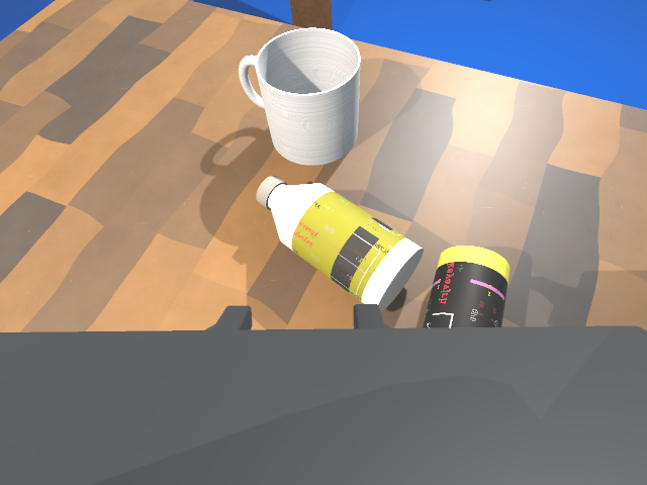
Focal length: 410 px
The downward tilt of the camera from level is 60 degrees.
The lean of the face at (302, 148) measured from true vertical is 1 degree.
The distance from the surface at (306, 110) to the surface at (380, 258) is 159 millimeters.
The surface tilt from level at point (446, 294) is 42 degrees.
